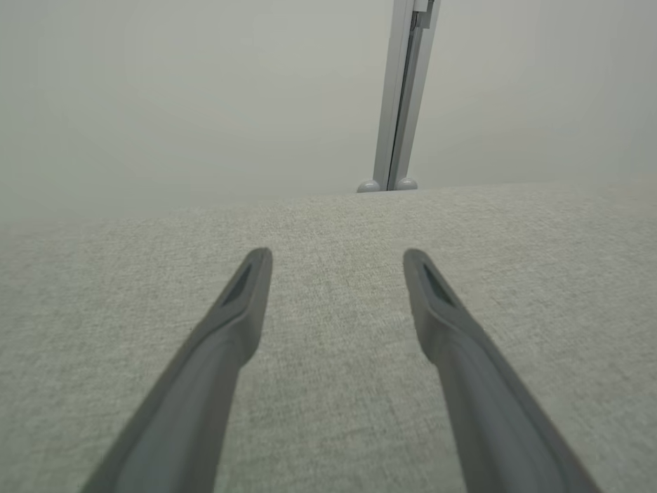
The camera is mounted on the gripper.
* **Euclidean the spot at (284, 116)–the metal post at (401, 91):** 186 millimeters
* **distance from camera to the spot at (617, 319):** 143 millimeters
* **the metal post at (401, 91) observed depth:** 512 millimeters
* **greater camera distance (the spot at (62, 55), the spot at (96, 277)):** the spot at (62, 55)
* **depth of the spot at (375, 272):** 171 millimeters
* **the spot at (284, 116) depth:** 479 millimeters
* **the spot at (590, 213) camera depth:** 237 millimeters
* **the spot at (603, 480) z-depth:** 91 millimeters
